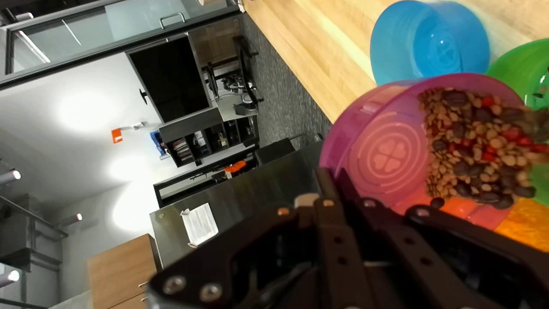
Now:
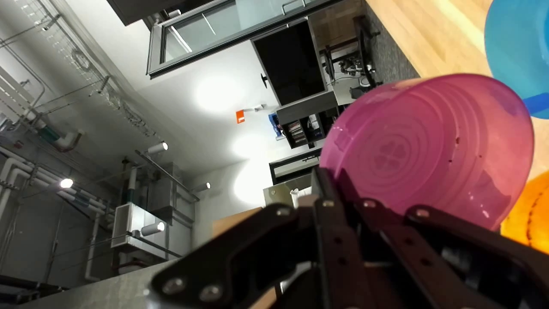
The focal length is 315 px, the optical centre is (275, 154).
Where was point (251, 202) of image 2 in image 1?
[135, 230]
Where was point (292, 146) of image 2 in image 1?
[178, 164]
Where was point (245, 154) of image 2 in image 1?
[125, 177]
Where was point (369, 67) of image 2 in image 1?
[250, 84]
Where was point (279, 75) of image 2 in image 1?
[160, 91]
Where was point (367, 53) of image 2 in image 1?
[247, 72]
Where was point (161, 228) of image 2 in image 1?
[14, 278]
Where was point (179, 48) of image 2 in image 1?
[32, 57]
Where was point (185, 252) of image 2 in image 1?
[50, 302]
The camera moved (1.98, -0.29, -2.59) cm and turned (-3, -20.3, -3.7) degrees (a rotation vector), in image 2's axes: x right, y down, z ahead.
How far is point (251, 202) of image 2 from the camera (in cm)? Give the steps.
Same point in image 1: (135, 230)
Lens distortion: small
With the camera's turn undone = (135, 230) rotated by (3, 20.3, 3.7) degrees = (252, 202)
Disparity in x = 252 - 251 = 1 px, too small to triangulate
Depth by eye ≈ 532.9 cm
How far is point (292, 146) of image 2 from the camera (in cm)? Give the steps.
Same point in image 1: (178, 164)
Lens distortion: small
With the camera's turn undone = (178, 164) rotated by (3, 20.3, 3.7) degrees = (293, 145)
Disparity in x = 293 - 292 = 1 px, too small to triangulate
Depth by eye ≈ 539.3 cm
